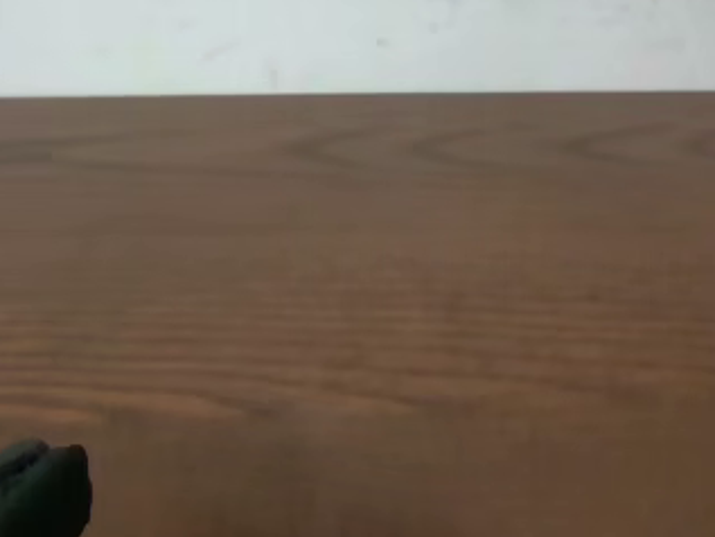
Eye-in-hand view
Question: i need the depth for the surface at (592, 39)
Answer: approx. 57.5 centimeters

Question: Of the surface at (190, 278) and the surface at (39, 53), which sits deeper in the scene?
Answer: the surface at (39, 53)

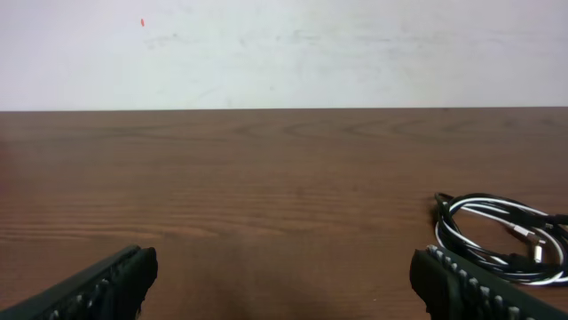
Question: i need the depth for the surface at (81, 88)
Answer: approx. 56.9 centimeters

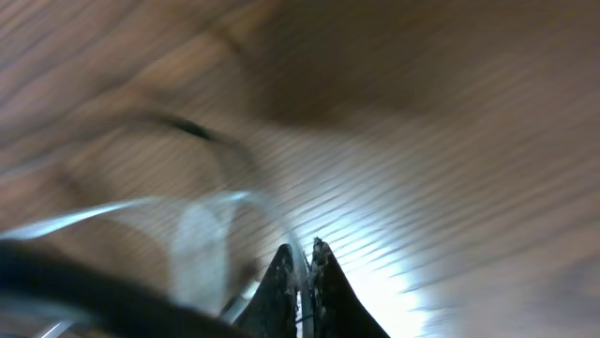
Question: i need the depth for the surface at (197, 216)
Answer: approx. 17.7 centimeters

